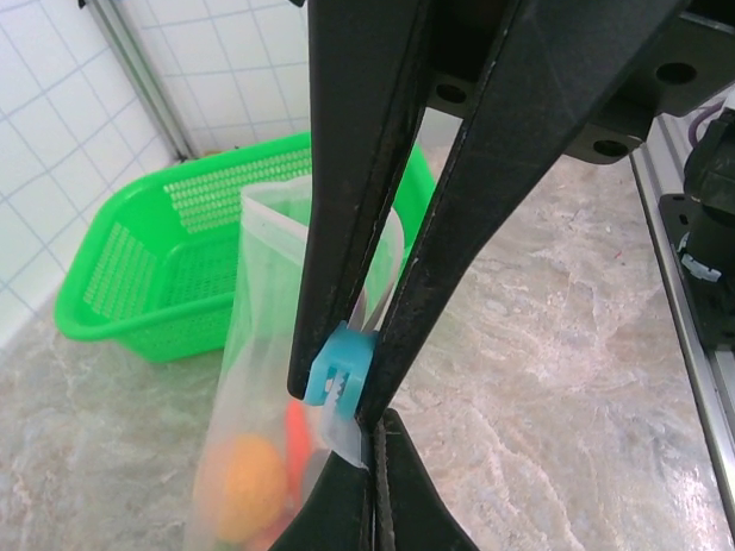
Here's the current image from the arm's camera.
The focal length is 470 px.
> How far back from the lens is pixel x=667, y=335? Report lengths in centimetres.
That's 39.4 cm.
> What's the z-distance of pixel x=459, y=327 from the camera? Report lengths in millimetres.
Roughly 443 mm.
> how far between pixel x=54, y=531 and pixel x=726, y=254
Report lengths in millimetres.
That's roughly 606 mm.
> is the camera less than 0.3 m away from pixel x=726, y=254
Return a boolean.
false
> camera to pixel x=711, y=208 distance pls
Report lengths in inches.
Around 15.1 in.
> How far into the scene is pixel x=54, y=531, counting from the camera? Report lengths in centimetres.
Close to 38.2 cm.
